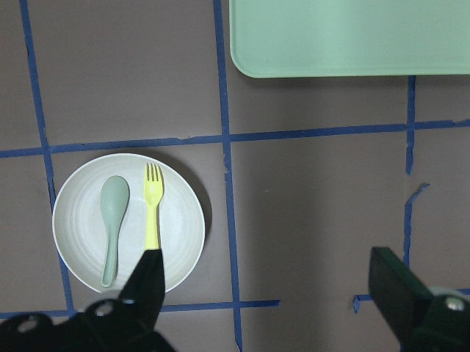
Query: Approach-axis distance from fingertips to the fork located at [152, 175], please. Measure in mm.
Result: About 289 mm.
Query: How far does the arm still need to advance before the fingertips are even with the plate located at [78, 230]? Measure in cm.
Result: About 28.7 cm.
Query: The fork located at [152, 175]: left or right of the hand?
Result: Left.
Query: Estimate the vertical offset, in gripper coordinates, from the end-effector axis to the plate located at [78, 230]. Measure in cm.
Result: 9.9 cm down.
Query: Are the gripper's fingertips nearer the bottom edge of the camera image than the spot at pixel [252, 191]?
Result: Yes.
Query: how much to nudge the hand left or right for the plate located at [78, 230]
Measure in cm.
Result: 23.8 cm left.
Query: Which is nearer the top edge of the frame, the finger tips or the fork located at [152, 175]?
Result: The fork located at [152, 175].
